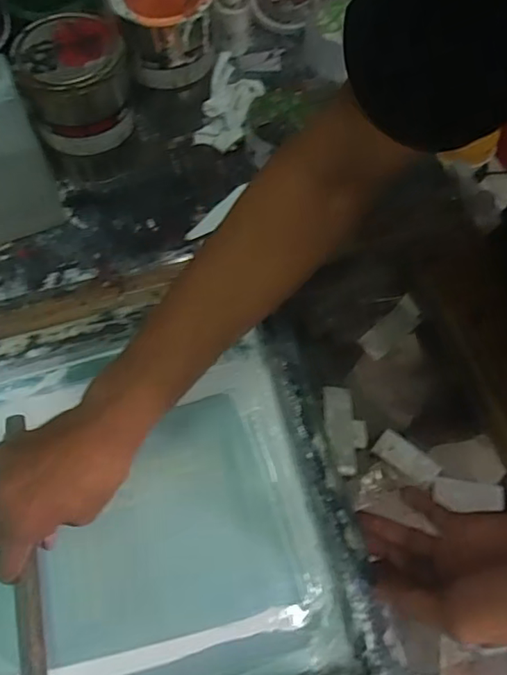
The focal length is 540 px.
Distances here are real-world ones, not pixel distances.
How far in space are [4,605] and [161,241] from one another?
1.192ft

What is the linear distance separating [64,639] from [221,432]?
0.205 metres

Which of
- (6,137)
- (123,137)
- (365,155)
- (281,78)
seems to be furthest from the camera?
(281,78)

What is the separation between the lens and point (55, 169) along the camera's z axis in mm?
586

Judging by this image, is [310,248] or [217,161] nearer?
[310,248]

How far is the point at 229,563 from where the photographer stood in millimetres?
476

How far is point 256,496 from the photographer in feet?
1.623

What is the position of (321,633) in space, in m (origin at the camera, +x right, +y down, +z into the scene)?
(0.050, 0.226, 0.457)

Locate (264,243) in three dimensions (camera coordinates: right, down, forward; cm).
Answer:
(0.6, -6.4, 35.5)

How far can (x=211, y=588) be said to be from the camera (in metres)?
0.468

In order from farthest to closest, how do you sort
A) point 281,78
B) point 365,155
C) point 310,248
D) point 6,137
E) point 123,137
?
point 281,78
point 123,137
point 6,137
point 310,248
point 365,155

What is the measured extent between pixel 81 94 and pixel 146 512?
38.4 centimetres

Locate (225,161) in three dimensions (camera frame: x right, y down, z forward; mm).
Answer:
(-33, -205, 608)

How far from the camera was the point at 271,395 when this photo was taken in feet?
1.690

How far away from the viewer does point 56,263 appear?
56.0cm

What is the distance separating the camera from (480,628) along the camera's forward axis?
355 mm

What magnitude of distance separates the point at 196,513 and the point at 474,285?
35.8cm

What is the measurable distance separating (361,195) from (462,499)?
29.6 cm

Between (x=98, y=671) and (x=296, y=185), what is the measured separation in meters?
0.397

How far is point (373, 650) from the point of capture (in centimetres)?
42.4

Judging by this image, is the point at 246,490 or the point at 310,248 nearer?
the point at 310,248

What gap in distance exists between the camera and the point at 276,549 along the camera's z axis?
0.481m

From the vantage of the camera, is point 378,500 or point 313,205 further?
point 378,500
